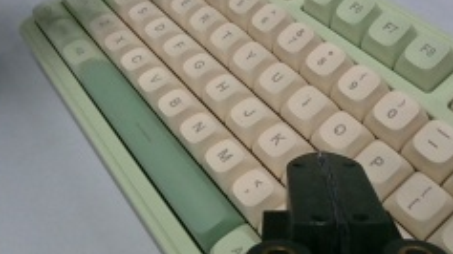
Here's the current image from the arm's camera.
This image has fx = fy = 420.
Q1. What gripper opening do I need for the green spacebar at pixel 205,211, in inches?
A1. 0.7

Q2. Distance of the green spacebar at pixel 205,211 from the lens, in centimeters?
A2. 15.0

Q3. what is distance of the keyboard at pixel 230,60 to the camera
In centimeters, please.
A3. 18.7

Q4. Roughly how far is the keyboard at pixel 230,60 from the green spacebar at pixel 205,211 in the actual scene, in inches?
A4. 2.9

